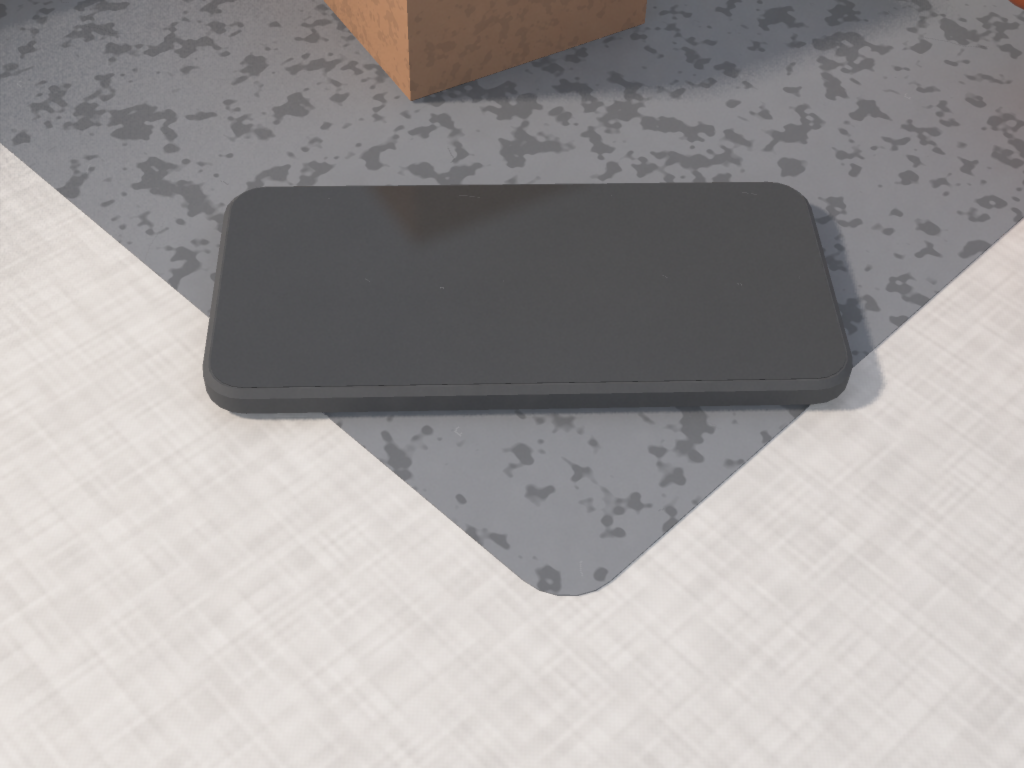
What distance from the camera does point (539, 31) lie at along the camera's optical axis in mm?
403

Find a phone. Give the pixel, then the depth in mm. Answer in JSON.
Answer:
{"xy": [522, 298], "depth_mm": 334}

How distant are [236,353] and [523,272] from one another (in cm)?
7.1

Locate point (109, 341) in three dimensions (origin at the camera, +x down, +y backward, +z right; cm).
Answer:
(-1.0, -33.4, -9.5)

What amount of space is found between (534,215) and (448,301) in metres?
0.037

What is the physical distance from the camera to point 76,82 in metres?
0.399

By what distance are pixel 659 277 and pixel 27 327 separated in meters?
0.152

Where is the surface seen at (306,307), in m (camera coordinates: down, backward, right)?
(-0.018, -0.330, -0.048)

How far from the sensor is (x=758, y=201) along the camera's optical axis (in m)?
0.359

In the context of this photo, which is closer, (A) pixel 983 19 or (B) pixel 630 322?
(B) pixel 630 322

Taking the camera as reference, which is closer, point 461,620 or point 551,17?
point 461,620

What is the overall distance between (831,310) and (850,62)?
114 mm

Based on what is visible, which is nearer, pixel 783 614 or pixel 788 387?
pixel 783 614

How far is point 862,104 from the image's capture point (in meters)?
0.400

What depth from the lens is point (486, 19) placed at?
39.0cm

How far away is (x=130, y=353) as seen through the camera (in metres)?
0.331

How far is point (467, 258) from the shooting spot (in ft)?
1.124

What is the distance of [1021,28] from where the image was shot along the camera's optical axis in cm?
42.7
